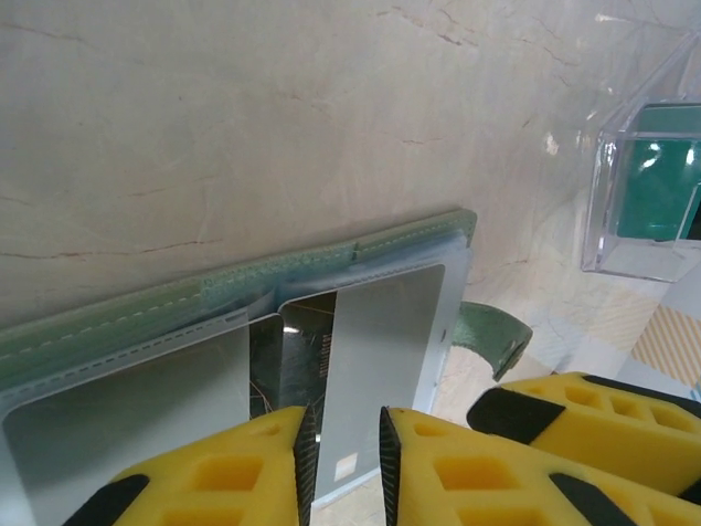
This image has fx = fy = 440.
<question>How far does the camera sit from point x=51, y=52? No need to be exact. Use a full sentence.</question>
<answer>Measured from the camera, point x=51, y=52 is 6 centimeters away.</answer>
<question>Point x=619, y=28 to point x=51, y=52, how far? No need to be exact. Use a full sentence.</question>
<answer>As the crow flies, point x=619, y=28 to point x=51, y=52 is 20 centimeters.</answer>
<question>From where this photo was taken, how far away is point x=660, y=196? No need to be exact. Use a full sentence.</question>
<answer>The camera sees point x=660, y=196 at a depth of 23 centimeters.</answer>
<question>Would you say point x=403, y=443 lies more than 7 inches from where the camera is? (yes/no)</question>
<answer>no</answer>
